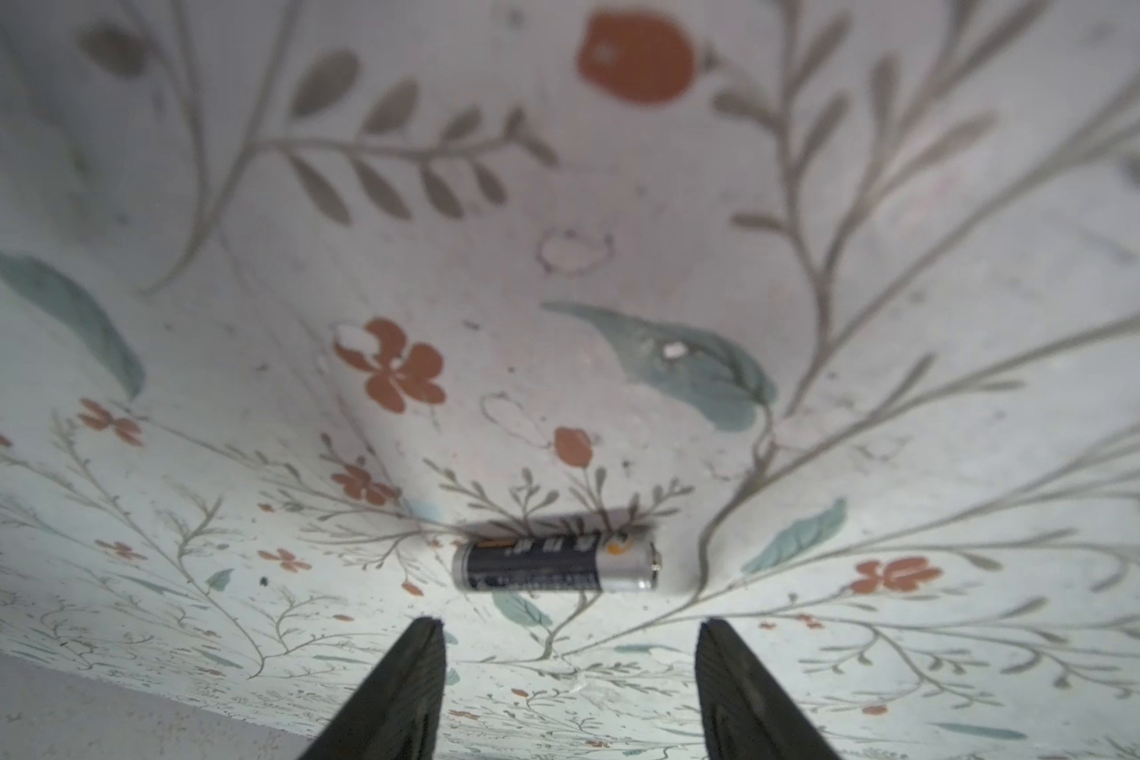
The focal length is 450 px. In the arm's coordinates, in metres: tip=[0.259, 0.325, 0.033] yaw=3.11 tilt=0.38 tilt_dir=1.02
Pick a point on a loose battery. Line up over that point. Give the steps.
Loose battery: at (556, 564)
Going straight down, the gripper lands at: (577, 574)
Offset right in the image: about -0.004 m
Offset up in the image: about 0.018 m
Image right, in the arm's axes = (cos(yaw), sin(yaw)) = (cos(3.11), sin(3.11)) = (-1.000, 0.032)
Image up, in the arm's axes = (-sin(yaw), cos(yaw)) = (-0.032, -1.000)
Move = offset right * image right + offset up * image up = -0.004 * (-1.000, 0.032) + 0.018 * (-0.032, -1.000) = (0.003, -0.018) m
Target = tip + move = (0.259, 0.325) + (0.003, -0.018) = (0.262, 0.307) m
Length of the move = sqrt(0.003^2 + (-0.018)^2) = 0.018 m
Lined up before moving (within 0.02 m)? 0.018 < 0.02, so yes
